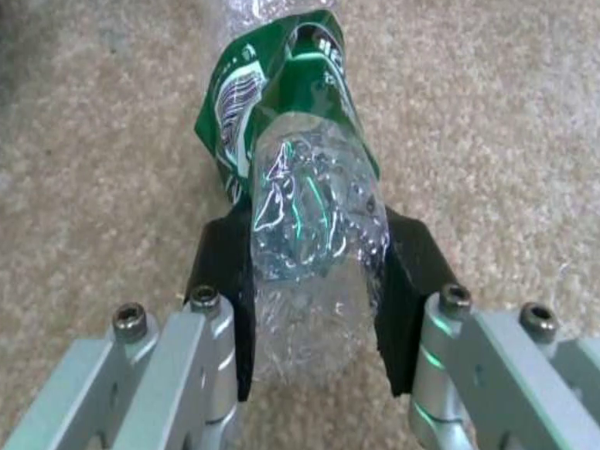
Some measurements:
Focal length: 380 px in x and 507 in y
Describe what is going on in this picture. A metal gripper with black fingertips is holding a crumpled clear plastic bottle with a green label. Behind it is a speckled beige carpet.
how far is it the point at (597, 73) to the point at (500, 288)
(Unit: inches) 6.0
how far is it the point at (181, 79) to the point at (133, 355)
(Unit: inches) 5.6
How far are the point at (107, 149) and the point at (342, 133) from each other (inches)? 4.4
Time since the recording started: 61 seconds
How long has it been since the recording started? 61 seconds
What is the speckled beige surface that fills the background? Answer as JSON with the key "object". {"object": "carpet"}
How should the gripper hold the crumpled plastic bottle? Grip it firmly enough to stop it slipping.
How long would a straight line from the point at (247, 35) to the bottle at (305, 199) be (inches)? 2.4
